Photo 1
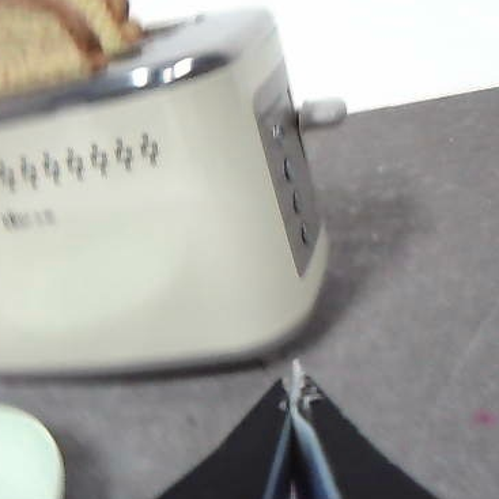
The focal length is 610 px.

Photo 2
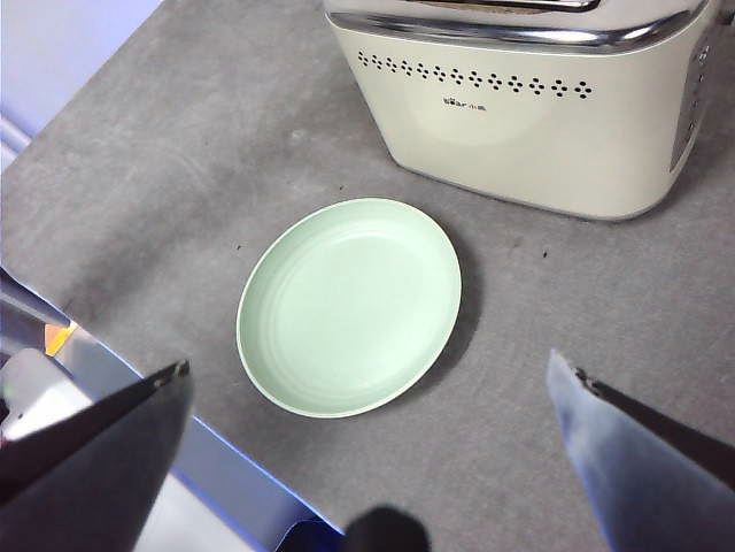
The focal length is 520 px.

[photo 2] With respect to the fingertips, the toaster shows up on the right side of the frame.
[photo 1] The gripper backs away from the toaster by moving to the right.
